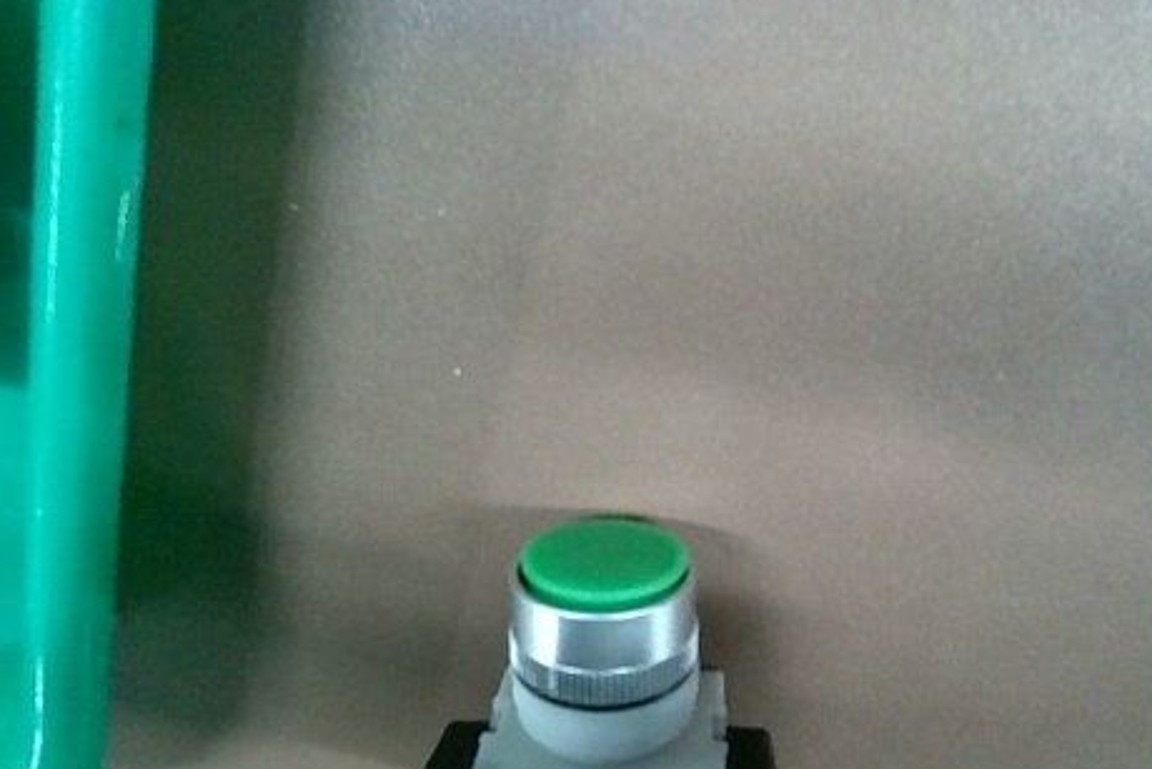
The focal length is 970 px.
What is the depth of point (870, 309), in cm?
13.7
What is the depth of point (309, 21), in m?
0.126
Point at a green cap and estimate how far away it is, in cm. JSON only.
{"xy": [594, 567], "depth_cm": 13.7}
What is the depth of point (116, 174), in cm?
11.1
